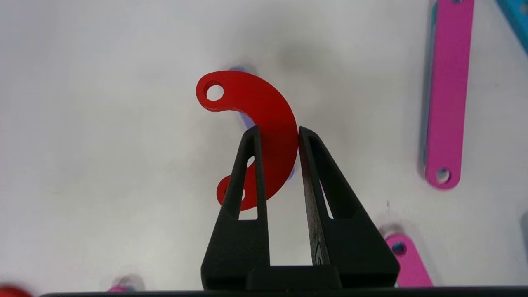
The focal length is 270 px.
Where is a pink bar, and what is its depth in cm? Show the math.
Location: (450, 92)
Endpoints: (430, 92), (465, 95)
Size in the image = sqrt((465 - 430)^2 + (95 - 92)^2) = 35 px
Real size: about 2.1 cm
Depth = focal length * real size / size in the image = 270 * 2.1 / 35 = 16.2 cm
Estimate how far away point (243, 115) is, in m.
0.194
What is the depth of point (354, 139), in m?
0.184
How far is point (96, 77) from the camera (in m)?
0.209
